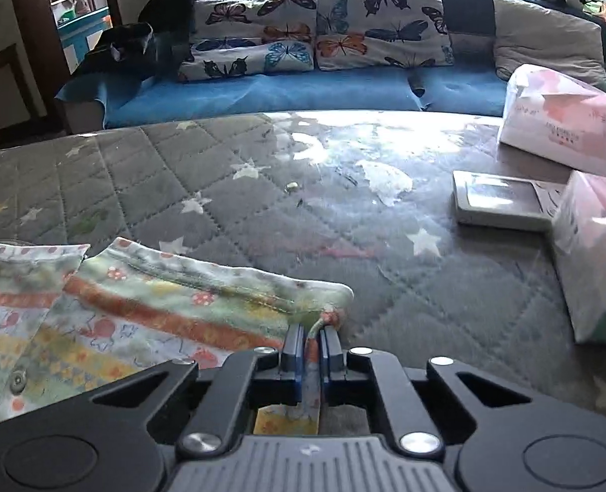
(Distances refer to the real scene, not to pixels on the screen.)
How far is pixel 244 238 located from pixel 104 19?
3.77 metres

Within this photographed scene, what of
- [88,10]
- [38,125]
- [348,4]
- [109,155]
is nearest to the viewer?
[109,155]

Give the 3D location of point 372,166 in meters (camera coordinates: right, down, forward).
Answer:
(0.053, -0.061, 0.278)

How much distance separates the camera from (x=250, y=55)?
4.545 feet

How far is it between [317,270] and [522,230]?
139 mm

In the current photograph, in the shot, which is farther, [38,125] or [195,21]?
[38,125]

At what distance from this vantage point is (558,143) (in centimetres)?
25.3

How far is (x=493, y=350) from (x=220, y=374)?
13.8 centimetres

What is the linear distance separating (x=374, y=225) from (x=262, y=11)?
5.141ft

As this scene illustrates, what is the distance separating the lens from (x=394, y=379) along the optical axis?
7.9 cm

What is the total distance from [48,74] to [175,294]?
2768 mm

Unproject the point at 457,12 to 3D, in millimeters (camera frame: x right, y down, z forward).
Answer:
(699, -1066, 1349)

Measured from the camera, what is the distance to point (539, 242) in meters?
0.21

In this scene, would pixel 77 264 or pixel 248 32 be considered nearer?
pixel 77 264

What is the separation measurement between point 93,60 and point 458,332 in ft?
4.96

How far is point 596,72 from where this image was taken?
1147 mm

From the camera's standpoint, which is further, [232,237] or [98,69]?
[98,69]

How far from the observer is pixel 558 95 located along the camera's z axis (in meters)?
0.25

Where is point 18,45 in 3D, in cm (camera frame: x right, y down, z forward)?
(-197.7, -138.3, 172.4)

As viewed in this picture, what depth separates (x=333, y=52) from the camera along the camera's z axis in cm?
139.9

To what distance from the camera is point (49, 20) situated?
1.80 metres

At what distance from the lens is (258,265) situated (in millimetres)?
214

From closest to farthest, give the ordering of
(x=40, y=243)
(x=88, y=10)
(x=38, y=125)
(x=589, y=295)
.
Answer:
(x=589, y=295), (x=40, y=243), (x=38, y=125), (x=88, y=10)
